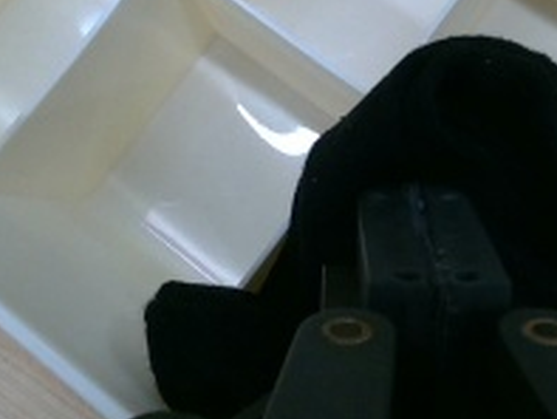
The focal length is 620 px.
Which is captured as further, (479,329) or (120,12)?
(120,12)

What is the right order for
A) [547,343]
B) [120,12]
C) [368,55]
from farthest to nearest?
[368,55], [120,12], [547,343]

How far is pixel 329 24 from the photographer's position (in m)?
0.173

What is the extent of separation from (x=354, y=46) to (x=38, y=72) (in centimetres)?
9.3

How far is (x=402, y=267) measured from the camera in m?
0.081

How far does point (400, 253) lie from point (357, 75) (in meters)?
0.096

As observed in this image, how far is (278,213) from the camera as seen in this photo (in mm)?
171

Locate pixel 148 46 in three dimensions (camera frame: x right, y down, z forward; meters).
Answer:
(-0.031, -0.040, 0.154)

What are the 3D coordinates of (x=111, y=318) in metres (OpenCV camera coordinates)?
(-0.027, 0.018, 0.106)

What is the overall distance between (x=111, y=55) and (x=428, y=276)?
9.7 centimetres

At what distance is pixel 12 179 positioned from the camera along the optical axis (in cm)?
14.7

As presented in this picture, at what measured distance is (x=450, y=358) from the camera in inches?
3.09

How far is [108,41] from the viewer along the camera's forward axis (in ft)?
0.458

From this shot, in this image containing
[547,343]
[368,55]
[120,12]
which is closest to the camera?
[547,343]

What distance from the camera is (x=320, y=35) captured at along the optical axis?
0.568 feet

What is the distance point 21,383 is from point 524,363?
15.4cm

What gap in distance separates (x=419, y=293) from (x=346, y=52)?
0.108 metres

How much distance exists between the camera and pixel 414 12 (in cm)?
16.9

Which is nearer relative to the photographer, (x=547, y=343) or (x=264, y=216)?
(x=547, y=343)

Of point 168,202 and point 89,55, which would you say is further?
point 168,202

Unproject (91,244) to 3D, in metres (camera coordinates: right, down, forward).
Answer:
(-0.048, 0.009, 0.168)

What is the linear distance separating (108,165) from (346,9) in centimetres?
8.0

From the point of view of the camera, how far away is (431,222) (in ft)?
0.293
